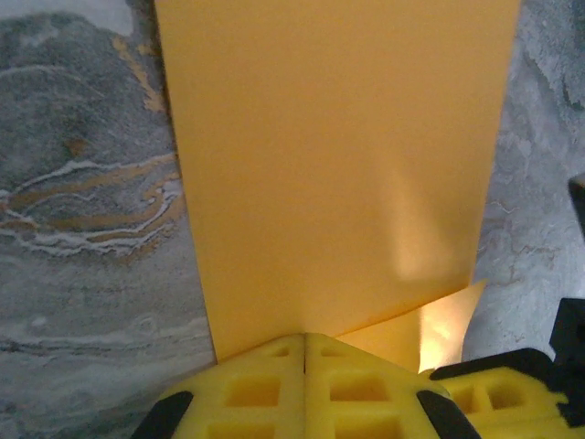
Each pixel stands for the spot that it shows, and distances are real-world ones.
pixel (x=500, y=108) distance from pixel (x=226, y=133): 0.109 m
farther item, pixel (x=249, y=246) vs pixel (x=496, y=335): pixel (x=496, y=335)
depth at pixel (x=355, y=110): 0.088 m
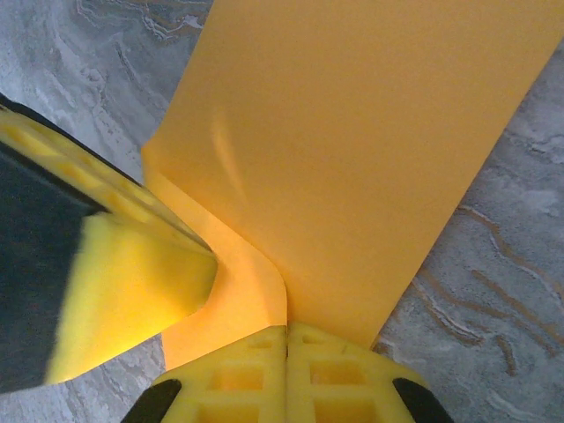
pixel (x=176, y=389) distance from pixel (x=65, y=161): 0.053 m
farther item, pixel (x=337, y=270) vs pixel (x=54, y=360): pixel (x=337, y=270)
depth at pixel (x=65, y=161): 0.074 m
